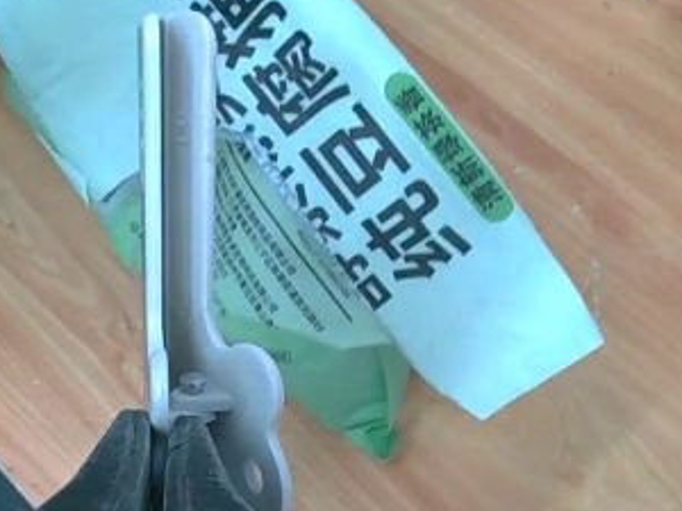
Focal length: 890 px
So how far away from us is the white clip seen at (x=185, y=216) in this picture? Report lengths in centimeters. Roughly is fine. 15 cm
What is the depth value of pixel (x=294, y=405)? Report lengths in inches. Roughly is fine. 15 in
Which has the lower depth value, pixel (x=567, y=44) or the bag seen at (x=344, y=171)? The bag seen at (x=344, y=171)
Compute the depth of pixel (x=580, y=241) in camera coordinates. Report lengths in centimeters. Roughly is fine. 39 cm
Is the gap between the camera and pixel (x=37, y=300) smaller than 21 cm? No
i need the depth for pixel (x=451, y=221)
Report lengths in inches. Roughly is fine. 11 in
